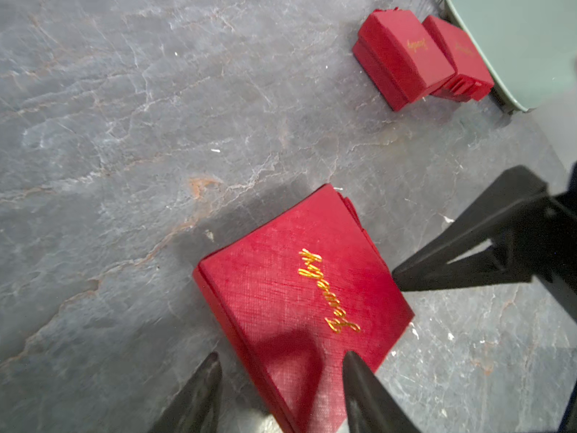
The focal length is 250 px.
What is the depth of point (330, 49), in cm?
24.7
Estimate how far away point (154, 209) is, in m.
0.13
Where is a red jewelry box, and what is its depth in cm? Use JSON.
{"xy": [301, 293], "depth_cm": 11.1}
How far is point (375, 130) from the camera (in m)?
0.24
